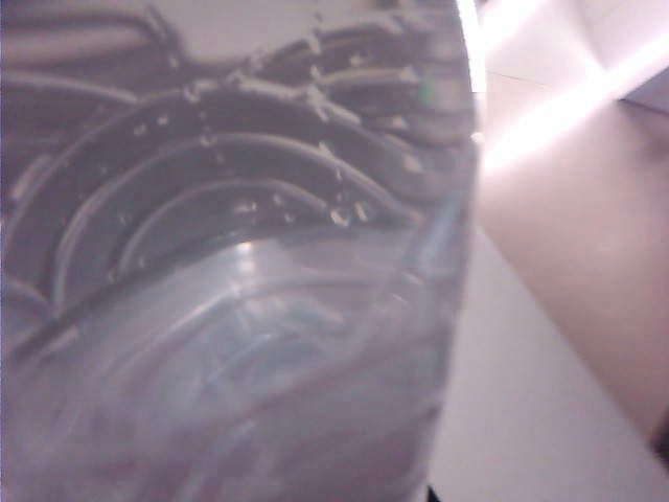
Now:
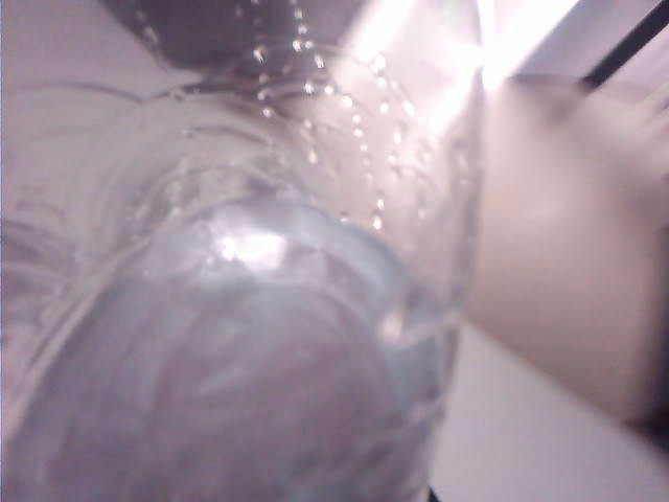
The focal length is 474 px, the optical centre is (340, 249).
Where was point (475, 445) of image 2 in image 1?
[524, 419]
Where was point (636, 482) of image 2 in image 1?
out of view
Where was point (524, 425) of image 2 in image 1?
[574, 418]
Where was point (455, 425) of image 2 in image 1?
[509, 394]
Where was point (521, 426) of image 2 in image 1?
[571, 418]
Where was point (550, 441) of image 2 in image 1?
[596, 443]
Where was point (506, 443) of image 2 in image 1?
[554, 429]
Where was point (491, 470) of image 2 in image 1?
[535, 448]
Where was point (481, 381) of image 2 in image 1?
[541, 363]
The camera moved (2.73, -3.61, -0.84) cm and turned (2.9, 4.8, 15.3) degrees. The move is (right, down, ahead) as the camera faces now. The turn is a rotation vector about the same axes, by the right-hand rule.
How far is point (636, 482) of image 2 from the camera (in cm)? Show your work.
Match in image 1: out of view, so can't triangulate
Depth ≈ 36.2 cm
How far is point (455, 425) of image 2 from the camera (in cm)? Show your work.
Match in image 1: (509, 394)
Lens distortion: small
Without the rotation = (509, 394) rotated by (-2.9, -4.8, -15.3) degrees = (502, 372)
Parallax in y = 372 − 425 = -53 px
Pixels from centre = 372 − 249 = 123 px
Depth = (focal length × move down − pixels from centre × move ahead) / parallax = (474 × (-3.61) − 123 × (-0.84)) / (-53) = (-1711.14 − (-103.32)) / (-53) = -1607.82 / (-53) = 30.3 cm
